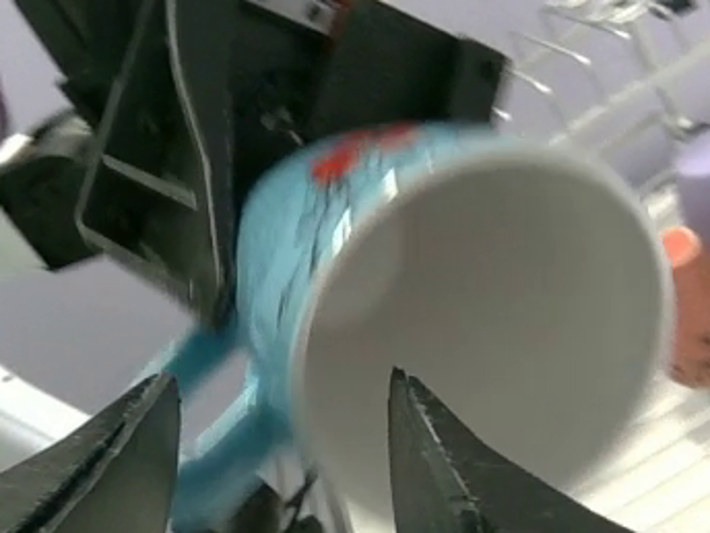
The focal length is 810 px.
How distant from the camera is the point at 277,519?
570 mm

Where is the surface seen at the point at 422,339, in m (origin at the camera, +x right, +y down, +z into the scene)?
(0.017, 0.019, 0.213)

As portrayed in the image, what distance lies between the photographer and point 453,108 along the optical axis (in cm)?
27.3

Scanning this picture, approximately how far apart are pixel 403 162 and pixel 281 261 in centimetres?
3.0

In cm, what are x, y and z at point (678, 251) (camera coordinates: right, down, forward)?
(19.4, -0.9, 49.9)

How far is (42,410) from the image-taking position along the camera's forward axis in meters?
0.517

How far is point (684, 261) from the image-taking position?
1.619ft

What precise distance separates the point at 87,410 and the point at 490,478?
816 mm

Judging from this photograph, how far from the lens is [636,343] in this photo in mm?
174

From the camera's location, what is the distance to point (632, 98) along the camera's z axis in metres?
0.533

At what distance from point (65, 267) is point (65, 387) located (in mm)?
479

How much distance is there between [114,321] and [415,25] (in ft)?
1.994

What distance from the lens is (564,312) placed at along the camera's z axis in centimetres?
18.8

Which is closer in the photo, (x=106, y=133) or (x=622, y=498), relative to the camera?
(x=106, y=133)

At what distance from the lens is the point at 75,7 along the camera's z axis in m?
0.308

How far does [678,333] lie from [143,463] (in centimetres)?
45.7

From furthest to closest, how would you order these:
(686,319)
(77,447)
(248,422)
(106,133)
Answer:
(686,319)
(106,133)
(248,422)
(77,447)

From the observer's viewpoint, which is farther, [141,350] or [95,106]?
[141,350]

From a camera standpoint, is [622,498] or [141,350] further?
[141,350]

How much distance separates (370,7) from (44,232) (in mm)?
204

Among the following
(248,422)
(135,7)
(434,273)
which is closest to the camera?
(248,422)

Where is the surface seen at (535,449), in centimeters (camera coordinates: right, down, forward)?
(4.1, 4.1, 18.4)

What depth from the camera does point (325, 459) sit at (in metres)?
0.158
